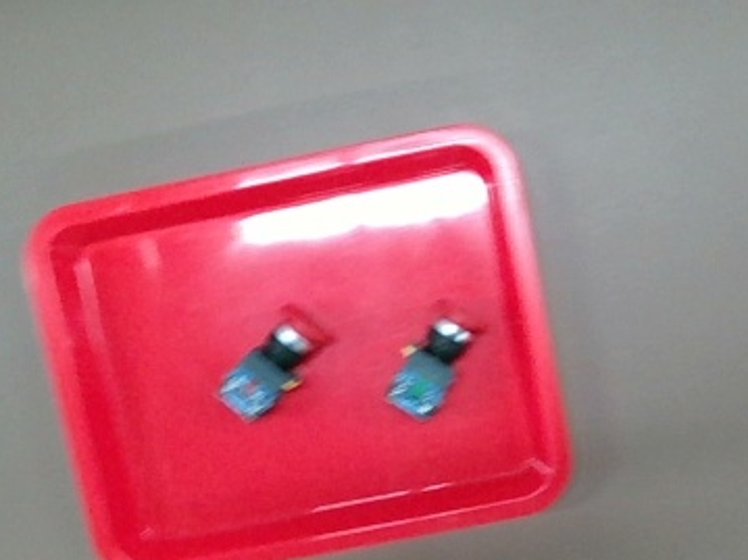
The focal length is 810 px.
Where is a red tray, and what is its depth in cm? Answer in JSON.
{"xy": [148, 463], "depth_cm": 58.0}
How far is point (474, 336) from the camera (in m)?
0.568
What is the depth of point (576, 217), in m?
0.562
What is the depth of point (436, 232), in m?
0.560
